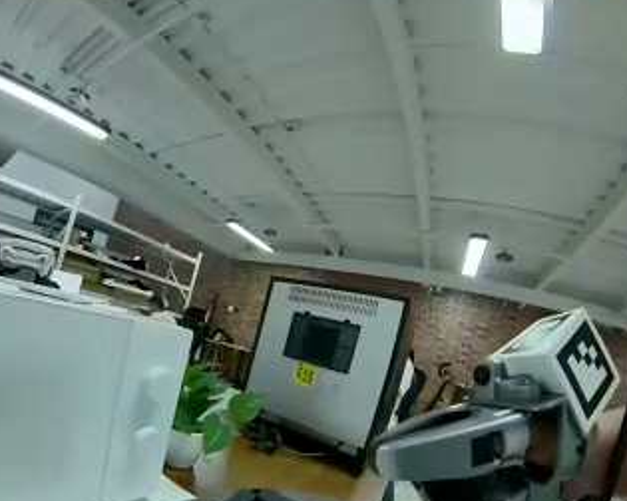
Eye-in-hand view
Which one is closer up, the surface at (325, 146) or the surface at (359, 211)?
The surface at (325, 146).
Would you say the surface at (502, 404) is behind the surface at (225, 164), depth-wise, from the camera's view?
No.
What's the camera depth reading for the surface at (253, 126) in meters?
2.98 metres.
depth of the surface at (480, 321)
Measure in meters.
4.40 metres.
